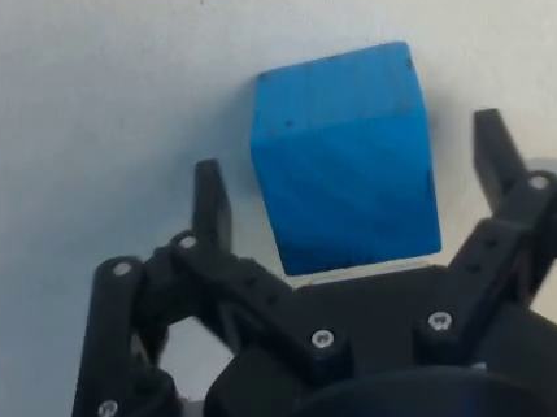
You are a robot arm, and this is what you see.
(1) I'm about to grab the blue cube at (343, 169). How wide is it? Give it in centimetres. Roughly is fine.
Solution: 5
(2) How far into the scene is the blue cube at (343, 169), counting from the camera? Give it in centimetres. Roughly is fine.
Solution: 22
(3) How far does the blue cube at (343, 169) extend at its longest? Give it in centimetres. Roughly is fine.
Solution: 7
